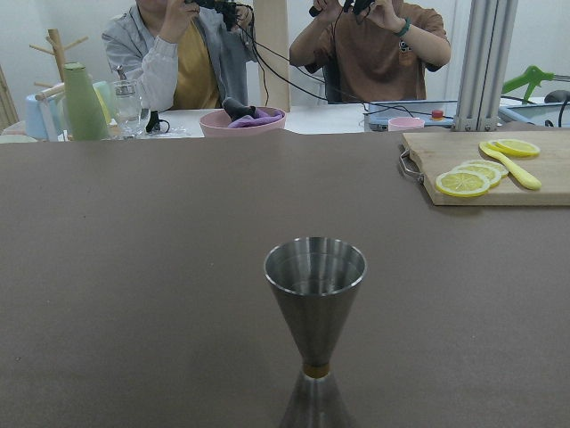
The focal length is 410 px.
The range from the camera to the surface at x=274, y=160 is 26 inches.
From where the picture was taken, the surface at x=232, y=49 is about 63 inches away.
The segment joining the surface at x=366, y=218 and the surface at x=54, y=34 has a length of 41 inches.
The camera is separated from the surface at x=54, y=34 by 43 inches.
